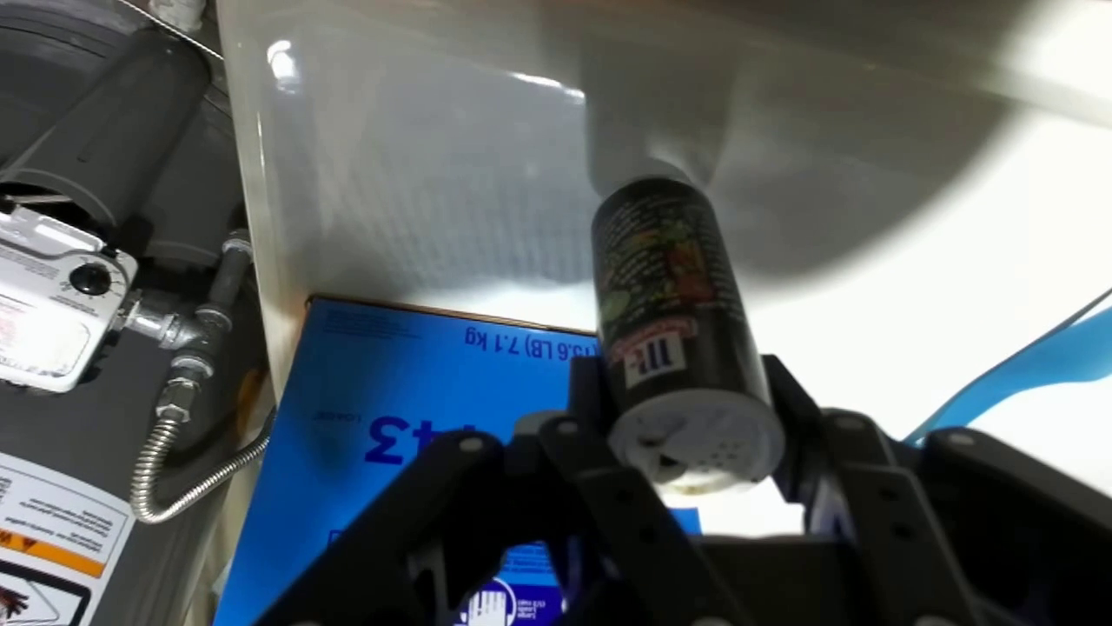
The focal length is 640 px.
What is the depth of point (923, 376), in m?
0.313
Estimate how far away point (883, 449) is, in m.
0.118
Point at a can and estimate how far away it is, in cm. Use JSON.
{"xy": [697, 431], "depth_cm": 14.0}
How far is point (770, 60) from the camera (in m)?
0.187
